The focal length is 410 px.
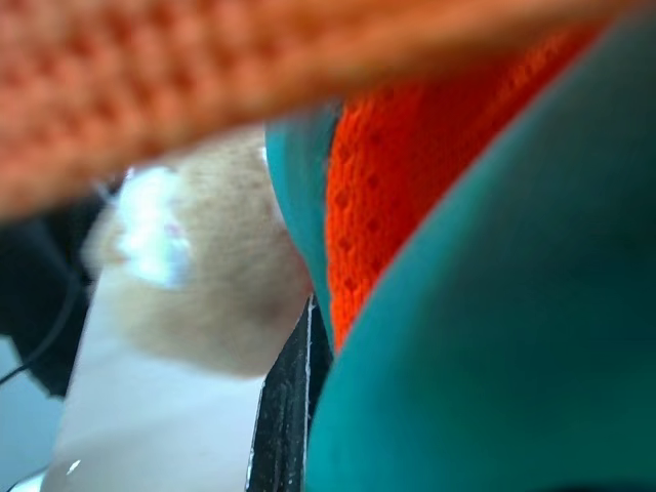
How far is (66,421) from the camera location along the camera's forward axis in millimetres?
293

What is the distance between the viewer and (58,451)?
276 mm

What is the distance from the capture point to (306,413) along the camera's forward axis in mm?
73

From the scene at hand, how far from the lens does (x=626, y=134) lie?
4.7 cm

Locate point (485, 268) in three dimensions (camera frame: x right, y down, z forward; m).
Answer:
(0.025, 0.003, 0.062)

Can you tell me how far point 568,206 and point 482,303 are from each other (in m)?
0.019

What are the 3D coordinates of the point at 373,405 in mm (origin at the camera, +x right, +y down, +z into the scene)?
(9, 27, 68)

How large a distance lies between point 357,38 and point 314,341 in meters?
0.052

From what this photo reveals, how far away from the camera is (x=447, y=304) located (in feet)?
0.221

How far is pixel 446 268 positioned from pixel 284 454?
44 mm

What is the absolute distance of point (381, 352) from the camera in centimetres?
6.9

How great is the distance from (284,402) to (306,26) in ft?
0.219

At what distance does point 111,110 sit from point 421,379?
0.190ft

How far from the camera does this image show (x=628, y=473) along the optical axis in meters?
0.043

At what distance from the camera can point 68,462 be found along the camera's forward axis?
0.269m

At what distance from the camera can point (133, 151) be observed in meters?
0.046

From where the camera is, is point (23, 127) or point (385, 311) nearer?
point (23, 127)

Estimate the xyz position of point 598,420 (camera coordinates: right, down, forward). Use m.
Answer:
(0.032, 0.020, 0.046)

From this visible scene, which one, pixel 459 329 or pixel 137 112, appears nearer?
pixel 137 112
